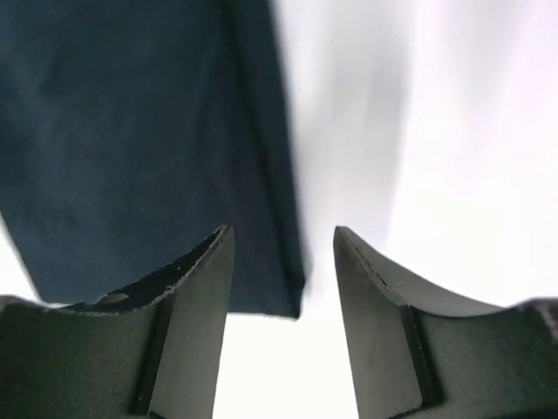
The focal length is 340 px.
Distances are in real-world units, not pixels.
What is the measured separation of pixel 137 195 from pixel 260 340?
143mm

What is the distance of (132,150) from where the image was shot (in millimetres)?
235

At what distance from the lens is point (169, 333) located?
2.72 inches

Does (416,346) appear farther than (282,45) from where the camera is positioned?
No

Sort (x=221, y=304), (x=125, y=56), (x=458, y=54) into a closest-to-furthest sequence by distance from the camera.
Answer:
(x=221, y=304) < (x=458, y=54) < (x=125, y=56)

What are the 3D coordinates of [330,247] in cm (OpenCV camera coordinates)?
(2.7, 2.8, 21.4)

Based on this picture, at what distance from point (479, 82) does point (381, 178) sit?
0.066 meters

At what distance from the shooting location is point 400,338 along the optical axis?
0.073 meters

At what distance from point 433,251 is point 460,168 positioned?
0.050 meters

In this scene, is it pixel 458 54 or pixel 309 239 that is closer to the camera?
pixel 458 54

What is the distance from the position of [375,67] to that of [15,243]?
0.359 m

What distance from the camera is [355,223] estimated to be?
0.205 meters

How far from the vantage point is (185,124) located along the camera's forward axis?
21.5cm

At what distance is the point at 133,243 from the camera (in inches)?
10.29

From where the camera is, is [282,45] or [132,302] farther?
[282,45]

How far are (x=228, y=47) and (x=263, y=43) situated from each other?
0.067 ft

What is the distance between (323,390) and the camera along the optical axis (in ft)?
0.814

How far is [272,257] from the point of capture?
22.0cm

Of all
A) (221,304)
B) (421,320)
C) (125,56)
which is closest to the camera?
(421,320)

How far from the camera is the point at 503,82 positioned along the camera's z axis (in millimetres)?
161

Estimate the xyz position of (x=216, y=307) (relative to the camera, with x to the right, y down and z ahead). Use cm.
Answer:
(-2.4, 3.5, 11.1)

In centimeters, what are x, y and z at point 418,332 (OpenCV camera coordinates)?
(2.6, 2.6, 6.6)

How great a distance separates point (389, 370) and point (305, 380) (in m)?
0.195
